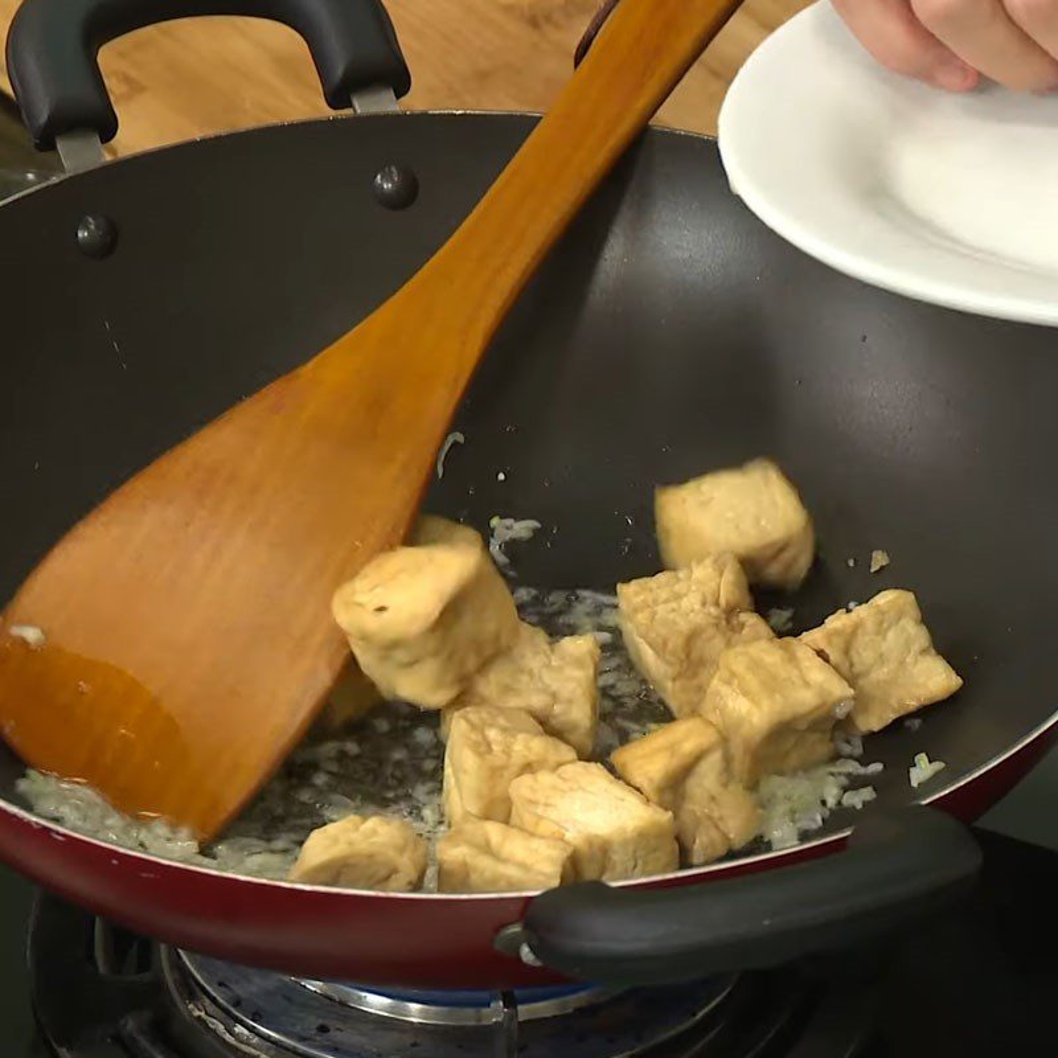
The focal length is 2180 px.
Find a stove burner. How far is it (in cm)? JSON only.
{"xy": [459, 1003], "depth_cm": 58.9}
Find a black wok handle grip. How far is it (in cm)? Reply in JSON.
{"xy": [755, 910], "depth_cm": 47.8}
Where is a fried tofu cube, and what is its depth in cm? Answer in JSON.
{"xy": [427, 615], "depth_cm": 62.9}
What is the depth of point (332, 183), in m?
0.746
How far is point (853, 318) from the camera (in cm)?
72.1
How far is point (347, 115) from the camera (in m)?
0.734
